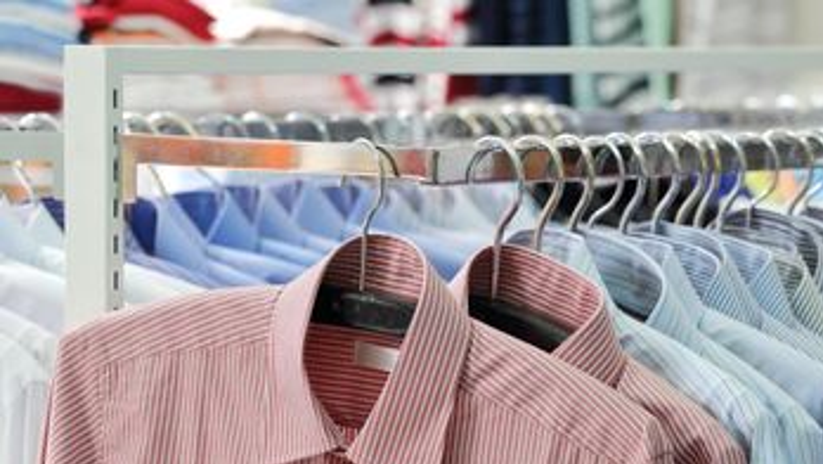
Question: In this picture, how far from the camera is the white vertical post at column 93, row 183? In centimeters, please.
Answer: Around 236.8 centimeters.

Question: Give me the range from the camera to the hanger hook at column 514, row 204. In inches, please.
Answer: Approximately 91.8 inches.

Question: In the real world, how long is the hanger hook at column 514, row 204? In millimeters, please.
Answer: close to 118 millimeters

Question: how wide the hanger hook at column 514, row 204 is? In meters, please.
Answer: Close to 0.042 meters.

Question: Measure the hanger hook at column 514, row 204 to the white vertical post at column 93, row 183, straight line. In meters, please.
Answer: Around 0.317 meters.

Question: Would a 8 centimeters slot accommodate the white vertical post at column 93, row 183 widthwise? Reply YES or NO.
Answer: YES

